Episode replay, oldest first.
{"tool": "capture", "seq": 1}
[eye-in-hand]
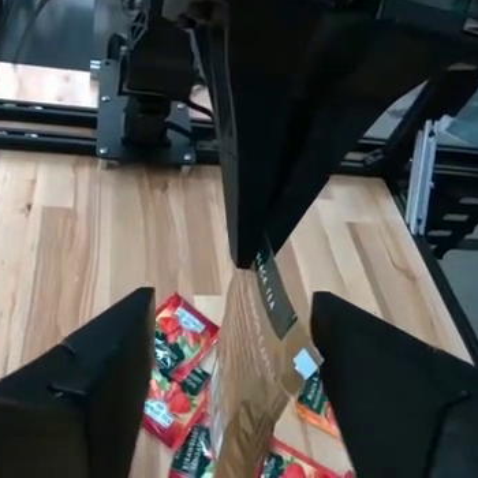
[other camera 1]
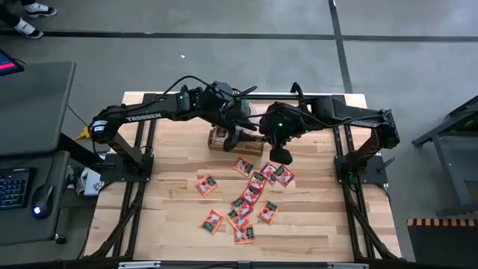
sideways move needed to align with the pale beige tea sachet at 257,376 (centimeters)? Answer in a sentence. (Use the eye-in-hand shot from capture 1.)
The side-to-side move that centers the gripper on the pale beige tea sachet at 257,376 is 0.3 cm right.

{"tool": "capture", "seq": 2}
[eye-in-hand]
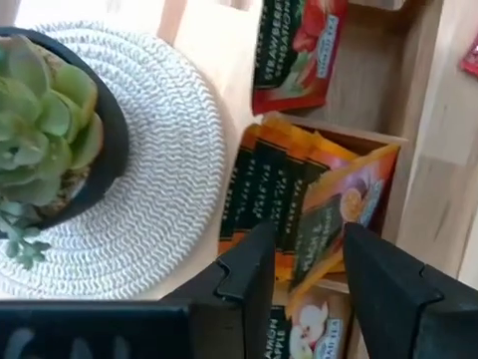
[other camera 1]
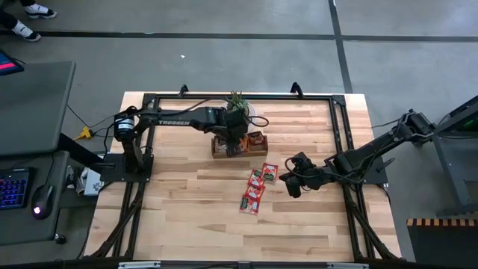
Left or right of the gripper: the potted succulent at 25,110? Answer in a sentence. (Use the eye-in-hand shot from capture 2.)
Horizontally, the potted succulent at 25,110 is offset from the gripper to the left.

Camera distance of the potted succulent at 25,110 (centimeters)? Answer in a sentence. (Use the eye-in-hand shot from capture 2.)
The distance between the camera and the potted succulent at 25,110 comes out to 13.3 cm.

